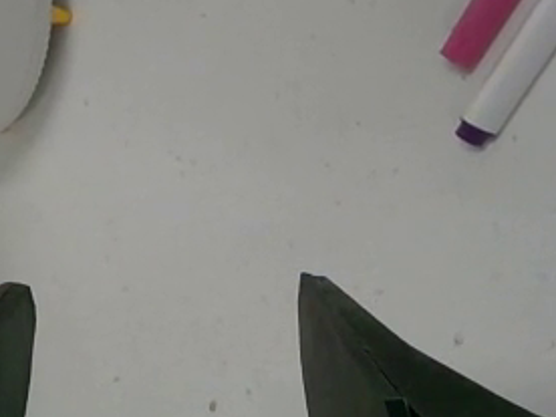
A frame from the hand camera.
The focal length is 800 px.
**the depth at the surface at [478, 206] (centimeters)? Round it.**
28 cm

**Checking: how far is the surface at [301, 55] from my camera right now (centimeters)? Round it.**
32 cm

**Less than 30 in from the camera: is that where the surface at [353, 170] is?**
yes

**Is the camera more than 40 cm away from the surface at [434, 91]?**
no

